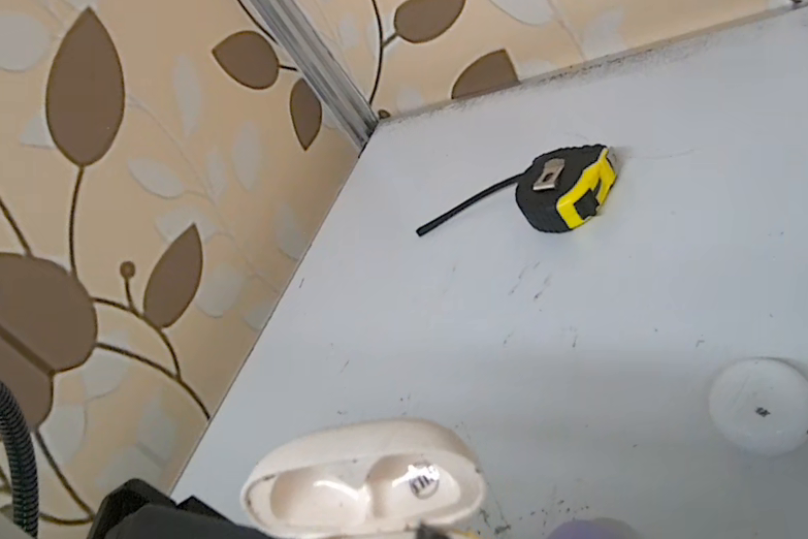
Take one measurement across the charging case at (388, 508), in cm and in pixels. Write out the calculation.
True size ≈ 3.9 cm
Opposite edges: (242, 490), (469, 518)
Apparent size = √((469 - 242)² + (518 - 490)²) = 229 px
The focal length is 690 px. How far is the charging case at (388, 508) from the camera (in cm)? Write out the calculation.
Depth = focal length · true size / apparent size = 690 · 3.9 / 229 = 11.8 cm
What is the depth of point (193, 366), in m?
0.759
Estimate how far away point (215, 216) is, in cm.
80.1
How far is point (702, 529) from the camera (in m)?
0.353
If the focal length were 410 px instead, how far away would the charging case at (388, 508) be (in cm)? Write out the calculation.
Depth = focal length · true size / apparent size = 410 · 3.9 / 229 = 7.0 cm
